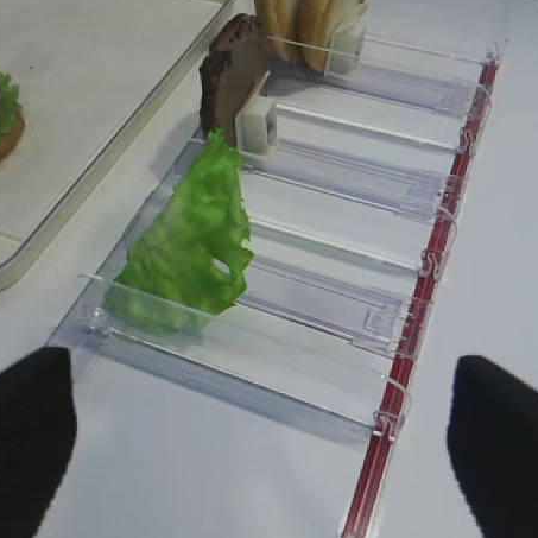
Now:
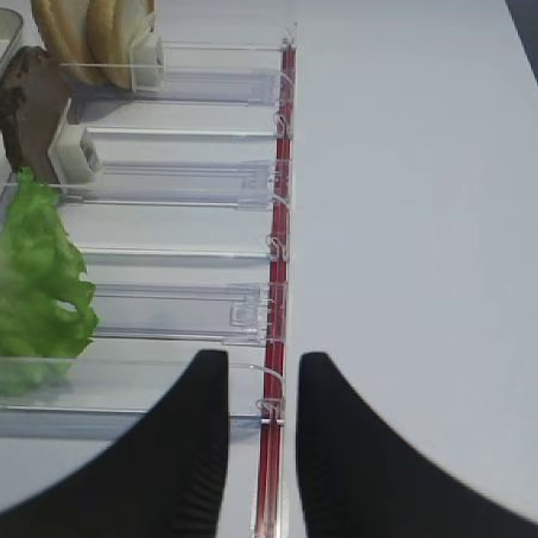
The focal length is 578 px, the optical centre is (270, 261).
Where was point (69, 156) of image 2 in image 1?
[252, 125]
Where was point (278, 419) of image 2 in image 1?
[390, 436]
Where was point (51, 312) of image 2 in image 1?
[207, 268]
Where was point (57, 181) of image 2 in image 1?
[236, 146]
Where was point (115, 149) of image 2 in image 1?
[294, 128]
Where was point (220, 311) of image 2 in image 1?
[356, 311]
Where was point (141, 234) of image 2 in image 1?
[298, 216]
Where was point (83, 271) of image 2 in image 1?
[247, 238]
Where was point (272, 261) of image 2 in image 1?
[421, 276]
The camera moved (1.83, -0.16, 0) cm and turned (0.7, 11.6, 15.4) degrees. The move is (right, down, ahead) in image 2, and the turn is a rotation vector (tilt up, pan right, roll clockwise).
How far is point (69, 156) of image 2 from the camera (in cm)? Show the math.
Same point in image 1: (252, 125)
Lens distortion: small
Without the rotation = (252, 125) rotated by (-0.7, -11.6, -15.4) degrees = (98, 154)
Parallax in x = 98 - 69 = 29 px
Pixels from centre = 98 - 270 = -172 px
Depth = (focal length · move right - pixels from centre · move ahead) / parallax = (578 · 1.83 - (-172) · 0) / 29 = (1057.74 - 0) / 29 = 1057.74 / 29 = 36.5 cm
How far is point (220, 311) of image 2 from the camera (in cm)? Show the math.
Same point in image 1: (356, 311)
Lens distortion: small
Without the rotation = (356, 311) rotated by (-0.7, -11.6, -15.4) degrees = (251, 309)
Parallax in x = 251 - 220 = 31 px
Pixels from centre = 251 - 270 = -19 px
Depth = (focal length · move right - pixels from centre · move ahead) / parallax = (578 · 1.83 - (-19) · 0) / 31 = (1057.74 - 0) / 31 = 1057.74 / 31 = 34.1 cm
